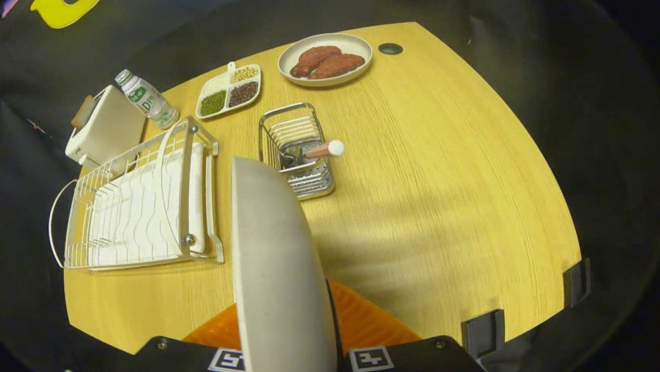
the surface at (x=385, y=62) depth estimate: 17.7 inches
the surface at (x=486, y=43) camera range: 21.6 inches
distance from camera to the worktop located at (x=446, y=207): 11.9 inches
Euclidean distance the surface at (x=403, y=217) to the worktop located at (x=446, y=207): 2.3 inches
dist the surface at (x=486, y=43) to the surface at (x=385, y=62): 17.9 inches
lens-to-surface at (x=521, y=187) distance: 11.2 inches
